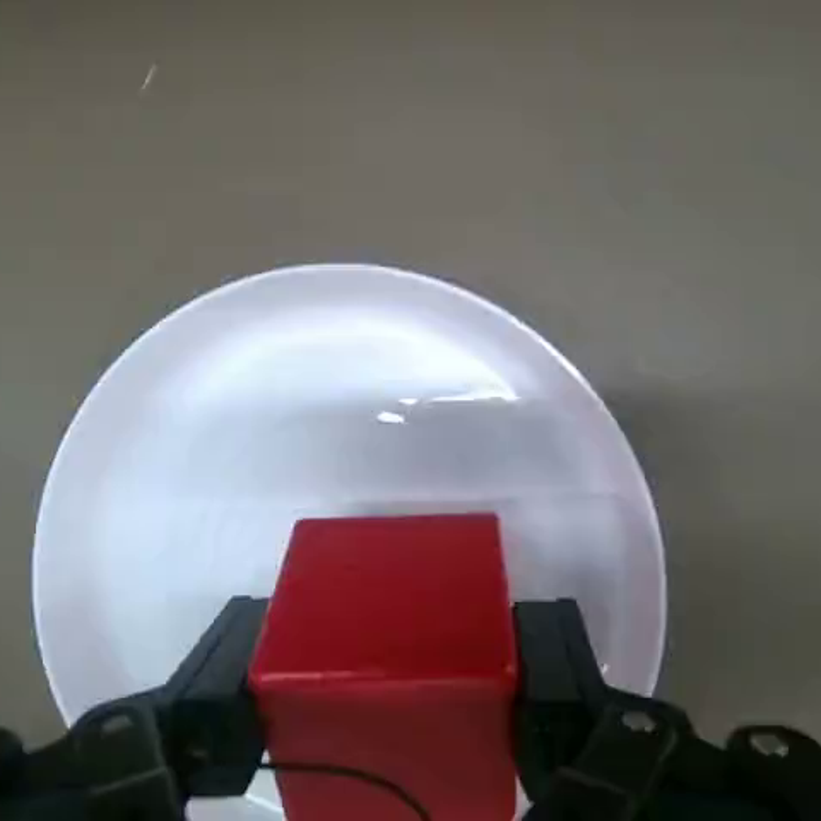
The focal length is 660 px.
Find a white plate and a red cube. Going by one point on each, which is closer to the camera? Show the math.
White plate: pixel (235, 430), depth: about 20.3 cm
Red cube: pixel (389, 626), depth: about 12.3 cm
Depths: 12.3 < 20.3
Closer to the camera: red cube
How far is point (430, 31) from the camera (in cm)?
20.2
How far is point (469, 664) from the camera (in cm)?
11.4
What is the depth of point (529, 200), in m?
0.20
